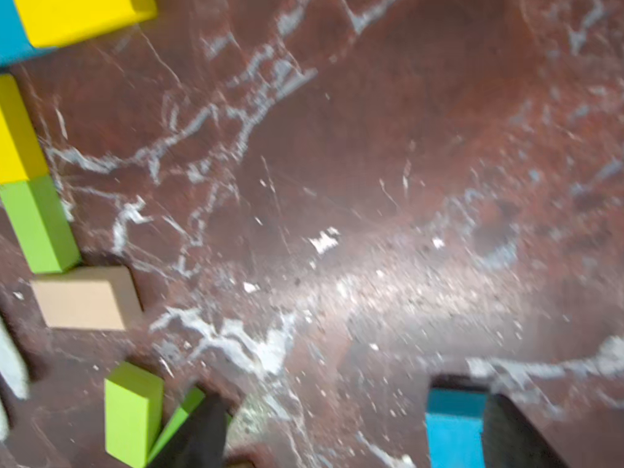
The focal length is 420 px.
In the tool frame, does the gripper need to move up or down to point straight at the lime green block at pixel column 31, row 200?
down

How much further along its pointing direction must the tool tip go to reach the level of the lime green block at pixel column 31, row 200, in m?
around 0.125 m

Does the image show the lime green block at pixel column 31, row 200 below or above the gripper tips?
above

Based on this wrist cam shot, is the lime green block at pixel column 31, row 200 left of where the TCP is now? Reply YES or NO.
YES

